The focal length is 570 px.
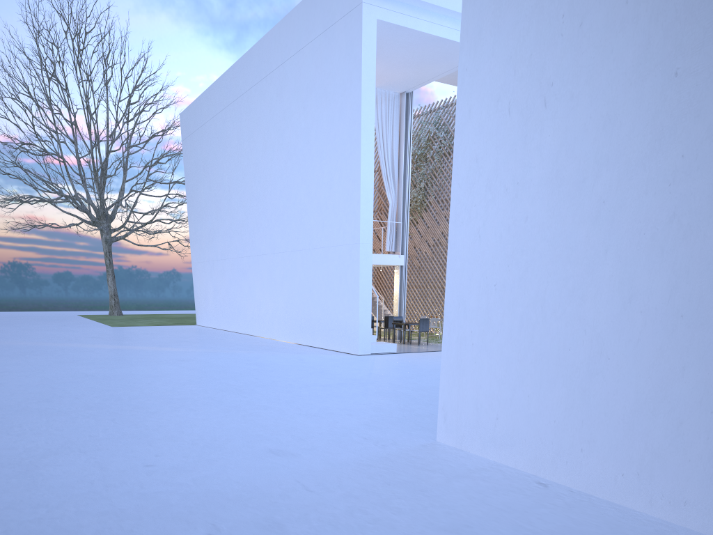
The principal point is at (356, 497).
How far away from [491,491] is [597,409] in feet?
1.80

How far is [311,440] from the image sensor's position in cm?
333

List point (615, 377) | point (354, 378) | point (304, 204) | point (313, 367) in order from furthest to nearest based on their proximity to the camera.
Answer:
1. point (304, 204)
2. point (313, 367)
3. point (354, 378)
4. point (615, 377)

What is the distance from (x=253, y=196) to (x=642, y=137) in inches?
358

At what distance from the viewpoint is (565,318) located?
2.45 meters

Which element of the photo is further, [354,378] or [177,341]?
[177,341]

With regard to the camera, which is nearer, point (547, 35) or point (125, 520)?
point (125, 520)

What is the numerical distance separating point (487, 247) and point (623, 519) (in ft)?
4.78

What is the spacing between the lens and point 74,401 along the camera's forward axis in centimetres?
440

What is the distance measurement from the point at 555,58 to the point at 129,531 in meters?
2.48

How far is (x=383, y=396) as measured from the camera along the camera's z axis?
15.6ft

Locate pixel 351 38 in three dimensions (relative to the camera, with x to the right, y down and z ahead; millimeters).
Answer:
(-61, -5359, 6687)

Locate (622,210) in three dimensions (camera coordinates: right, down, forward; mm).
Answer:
(999, -1080, 2155)

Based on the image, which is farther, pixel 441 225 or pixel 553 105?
pixel 441 225

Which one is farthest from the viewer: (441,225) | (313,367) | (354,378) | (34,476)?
(441,225)

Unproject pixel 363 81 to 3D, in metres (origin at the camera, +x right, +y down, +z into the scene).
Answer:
(0.09, -4.84, 6.66)

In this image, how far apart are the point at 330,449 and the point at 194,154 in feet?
38.2

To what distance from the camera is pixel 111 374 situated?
581 centimetres

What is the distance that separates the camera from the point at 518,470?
281 centimetres

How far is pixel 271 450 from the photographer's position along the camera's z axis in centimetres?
312

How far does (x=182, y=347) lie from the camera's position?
335 inches

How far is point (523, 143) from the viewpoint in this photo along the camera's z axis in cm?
249

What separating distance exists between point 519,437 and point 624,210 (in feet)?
3.39
